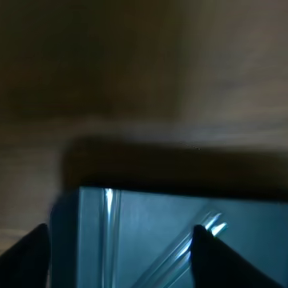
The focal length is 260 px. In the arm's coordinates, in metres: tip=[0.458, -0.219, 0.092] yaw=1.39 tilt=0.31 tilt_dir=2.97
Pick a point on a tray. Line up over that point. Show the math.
Tray: pixel (268, 239)
Where the gripper would land: (122, 170)
Gap right in the picture ≈ 0.118 m
Gap up in the picture ≈ -0.053 m
Picture right, in the arm's axes = (cos(yaw), sin(yaw)) = (cos(1.39), sin(1.39)) = (0.180, 0.984)
Picture up, in the arm's axes = (-sin(yaw), cos(yaw)) = (-0.984, 0.180)
Move = gap right * picture right + gap up * picture up = 0.118 * (0.180, 0.984) + (-0.053) * (-0.984, 0.180) = (0.073, 0.107) m
Goal = tip + move = (0.458, -0.219) + (0.073, 0.107) = (0.531, -0.112) m
Distance to move = sqrt(0.073^2 + 0.107^2) = 0.130 m
Lined up already (within 0.02 m)? 0.130 >= 0.02, so no
